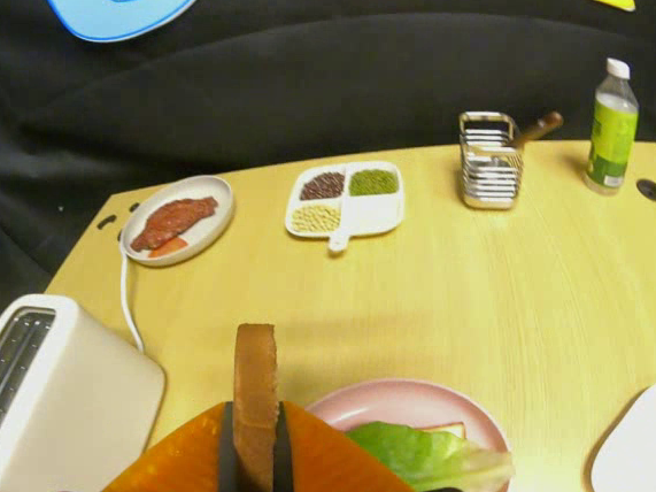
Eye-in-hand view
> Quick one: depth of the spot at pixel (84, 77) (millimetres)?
533 millimetres
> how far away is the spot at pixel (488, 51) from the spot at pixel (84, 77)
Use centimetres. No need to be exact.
72 centimetres
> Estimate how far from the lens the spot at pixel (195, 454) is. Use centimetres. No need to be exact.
9 centimetres
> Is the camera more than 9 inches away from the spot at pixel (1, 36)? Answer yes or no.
yes
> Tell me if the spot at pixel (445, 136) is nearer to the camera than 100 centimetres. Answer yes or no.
yes
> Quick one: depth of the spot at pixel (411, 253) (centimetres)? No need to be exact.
43 centimetres
